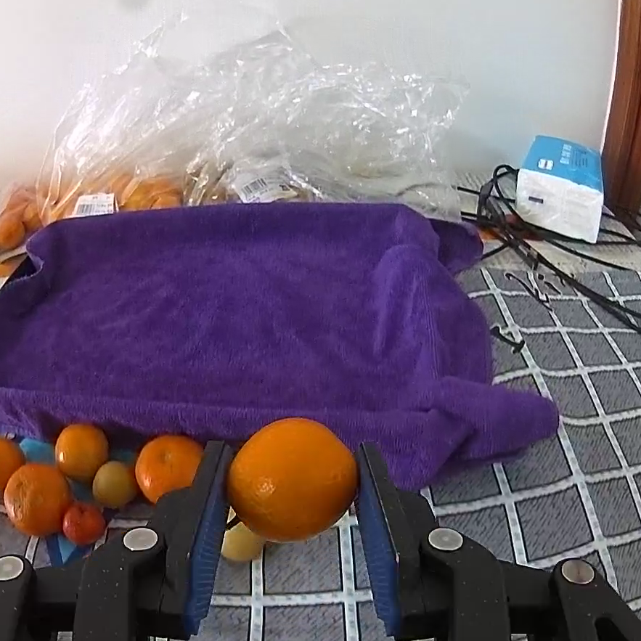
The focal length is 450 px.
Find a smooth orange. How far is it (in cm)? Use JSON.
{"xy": [293, 477], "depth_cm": 9.8}
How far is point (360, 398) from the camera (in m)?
0.251
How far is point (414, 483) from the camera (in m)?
0.210
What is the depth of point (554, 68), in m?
0.395
